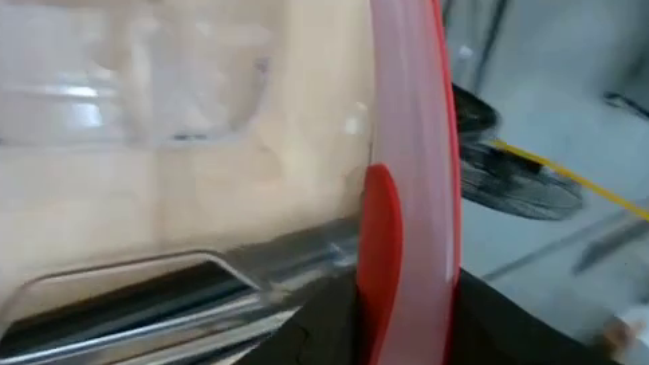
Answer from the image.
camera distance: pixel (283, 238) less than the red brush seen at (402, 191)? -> No.
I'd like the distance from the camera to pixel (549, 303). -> 365.4 cm.
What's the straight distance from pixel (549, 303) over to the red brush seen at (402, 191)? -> 422.4 cm.
